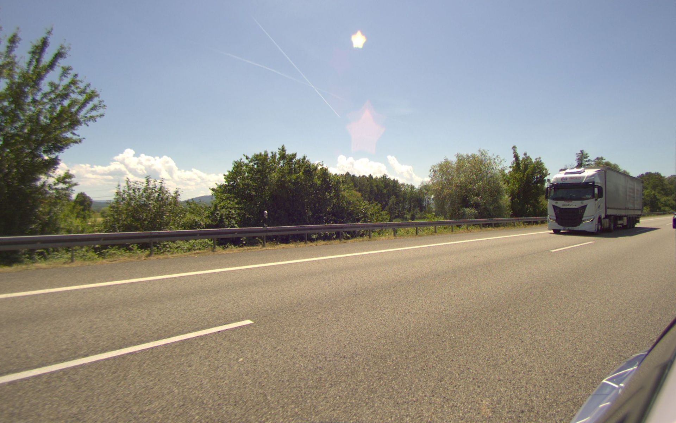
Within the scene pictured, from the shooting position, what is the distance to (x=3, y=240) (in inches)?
329

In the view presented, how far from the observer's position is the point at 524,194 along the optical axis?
3649cm

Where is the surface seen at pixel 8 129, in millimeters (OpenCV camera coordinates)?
(-10179, -2346, 10947)

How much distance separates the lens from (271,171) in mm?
16464

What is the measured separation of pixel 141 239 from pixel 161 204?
3.65 meters

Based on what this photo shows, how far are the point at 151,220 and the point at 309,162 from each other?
7.47m

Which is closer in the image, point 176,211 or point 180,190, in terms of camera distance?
point 176,211

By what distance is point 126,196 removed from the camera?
13113mm

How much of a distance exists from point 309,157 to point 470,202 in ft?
60.5

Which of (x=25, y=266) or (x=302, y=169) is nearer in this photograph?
(x=25, y=266)

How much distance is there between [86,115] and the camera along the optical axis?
12.2 metres

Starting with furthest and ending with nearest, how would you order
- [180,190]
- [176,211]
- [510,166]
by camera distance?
[510,166] > [180,190] > [176,211]

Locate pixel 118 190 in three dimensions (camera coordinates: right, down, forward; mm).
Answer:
(-8321, -641, 13523)

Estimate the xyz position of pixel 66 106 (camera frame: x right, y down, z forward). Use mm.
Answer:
(-8265, -3018, 10834)

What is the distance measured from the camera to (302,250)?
1206cm

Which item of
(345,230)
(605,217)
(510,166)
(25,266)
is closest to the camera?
(25,266)

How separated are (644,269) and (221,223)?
45.3ft

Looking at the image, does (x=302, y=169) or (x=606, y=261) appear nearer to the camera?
(x=606, y=261)

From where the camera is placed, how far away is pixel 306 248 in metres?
12.6

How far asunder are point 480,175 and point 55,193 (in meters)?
30.6

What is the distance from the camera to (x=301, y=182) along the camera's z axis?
59.9 ft

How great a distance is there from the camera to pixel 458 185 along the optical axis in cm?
3074

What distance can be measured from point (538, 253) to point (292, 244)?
28.4 feet
